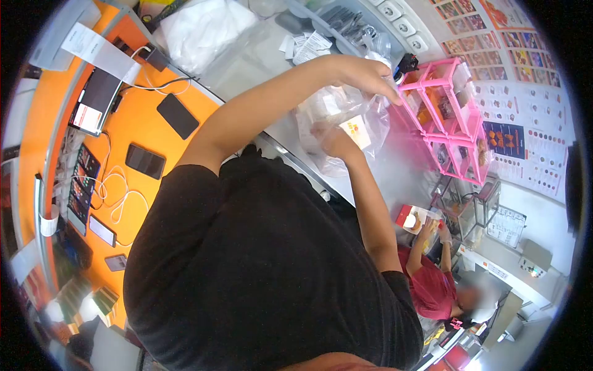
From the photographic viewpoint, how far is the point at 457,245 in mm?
1264

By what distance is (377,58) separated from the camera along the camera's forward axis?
20.11 inches

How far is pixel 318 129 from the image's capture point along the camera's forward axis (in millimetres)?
453

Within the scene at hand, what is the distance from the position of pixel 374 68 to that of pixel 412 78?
0.711 meters

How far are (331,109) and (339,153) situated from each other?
181 millimetres

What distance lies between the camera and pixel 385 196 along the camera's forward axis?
0.868 meters

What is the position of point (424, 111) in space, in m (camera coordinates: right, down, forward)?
(0.696, -0.403, 0.744)

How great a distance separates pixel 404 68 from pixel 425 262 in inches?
36.39

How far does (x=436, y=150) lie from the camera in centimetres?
82.7

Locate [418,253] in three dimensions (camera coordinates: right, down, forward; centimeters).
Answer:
(69.6, 35.2, 81.6)

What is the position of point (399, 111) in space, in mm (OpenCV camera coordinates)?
(536, -379, 769)

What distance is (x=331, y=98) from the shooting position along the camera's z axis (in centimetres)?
50.3

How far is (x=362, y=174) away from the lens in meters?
0.399

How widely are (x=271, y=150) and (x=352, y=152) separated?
1.201m

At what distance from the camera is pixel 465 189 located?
3.474ft

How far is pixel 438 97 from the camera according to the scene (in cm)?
59.8
